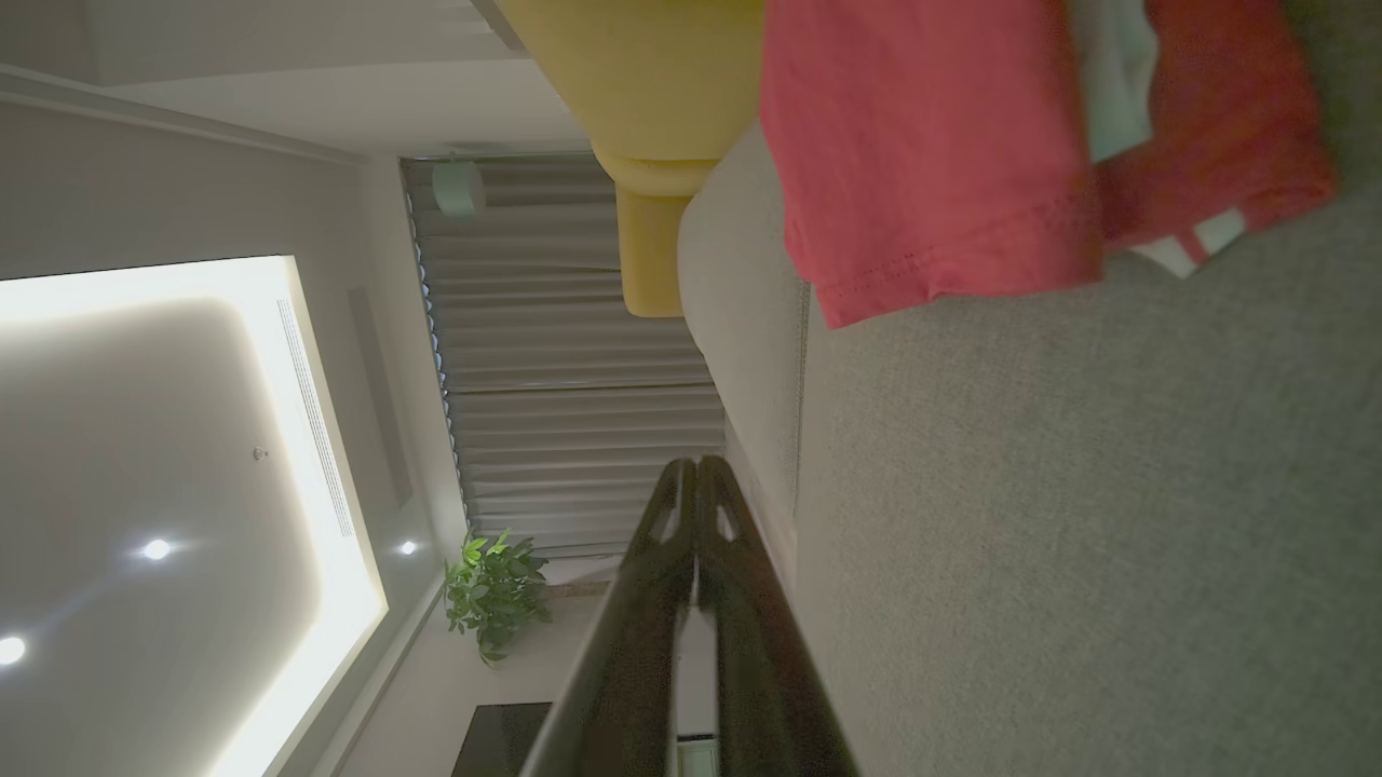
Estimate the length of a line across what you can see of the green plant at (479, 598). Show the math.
True size ≈ 55.6 cm
Endpoints: (448, 600), (536, 595)
Apparent size = √((536 - 448)² + (600 - 595)²) = 88 px
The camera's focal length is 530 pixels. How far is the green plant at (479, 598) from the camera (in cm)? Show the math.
Depth = focal length × true size / apparent size = 530 × 55.6 / 88 = 334.9 cm
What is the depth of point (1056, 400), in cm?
14.8
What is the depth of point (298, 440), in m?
2.85
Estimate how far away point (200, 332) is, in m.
2.25
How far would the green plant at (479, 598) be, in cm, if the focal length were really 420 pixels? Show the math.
Depth = focal length × true size / apparent size = 420 × 55.6 / 88 = 265.4 cm
